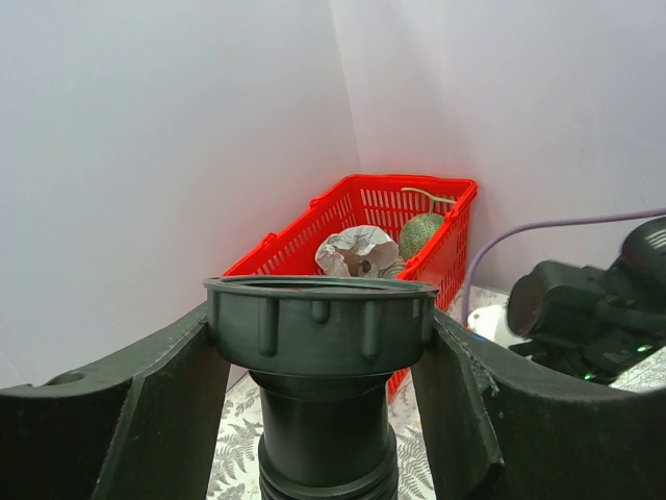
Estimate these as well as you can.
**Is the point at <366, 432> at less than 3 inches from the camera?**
no

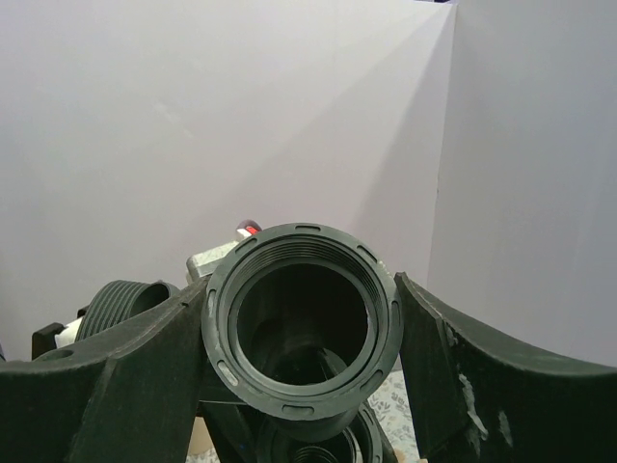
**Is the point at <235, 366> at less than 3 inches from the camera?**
no

